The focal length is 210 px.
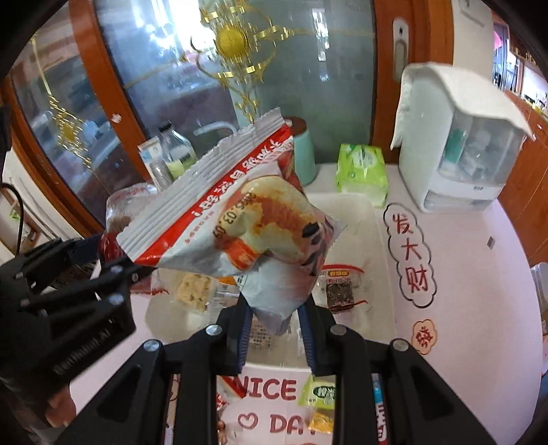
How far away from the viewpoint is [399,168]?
410mm

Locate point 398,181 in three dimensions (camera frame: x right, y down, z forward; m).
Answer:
(0.288, -0.125, 0.416)

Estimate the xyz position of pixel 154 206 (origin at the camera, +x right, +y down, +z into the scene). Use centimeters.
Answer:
(-4.5, -1.1, 6.9)

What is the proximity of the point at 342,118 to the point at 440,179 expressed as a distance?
0.268 metres

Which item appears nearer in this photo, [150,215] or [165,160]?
[150,215]

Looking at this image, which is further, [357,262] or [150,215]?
[357,262]

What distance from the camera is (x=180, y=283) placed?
307 mm

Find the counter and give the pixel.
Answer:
(480, 274)

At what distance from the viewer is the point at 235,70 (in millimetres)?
331

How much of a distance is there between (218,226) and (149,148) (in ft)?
1.789

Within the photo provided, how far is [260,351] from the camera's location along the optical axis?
10.19 inches

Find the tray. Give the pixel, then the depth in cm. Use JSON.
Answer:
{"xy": [373, 219], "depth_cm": 27.0}

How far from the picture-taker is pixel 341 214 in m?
0.330

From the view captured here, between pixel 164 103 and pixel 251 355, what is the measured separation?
1.833 feet

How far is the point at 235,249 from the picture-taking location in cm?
7.6

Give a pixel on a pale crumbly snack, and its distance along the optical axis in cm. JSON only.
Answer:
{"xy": [195, 287], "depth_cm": 30.2}

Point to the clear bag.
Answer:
(120,212)

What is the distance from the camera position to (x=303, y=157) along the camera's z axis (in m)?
0.390

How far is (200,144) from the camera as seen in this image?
18.90 inches

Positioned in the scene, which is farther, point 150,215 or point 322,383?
point 322,383

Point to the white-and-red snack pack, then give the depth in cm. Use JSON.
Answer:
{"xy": [233, 212], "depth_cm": 6.9}

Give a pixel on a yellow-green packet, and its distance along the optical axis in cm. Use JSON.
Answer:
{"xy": [318, 396], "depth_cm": 20.4}

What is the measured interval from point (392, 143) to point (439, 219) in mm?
190
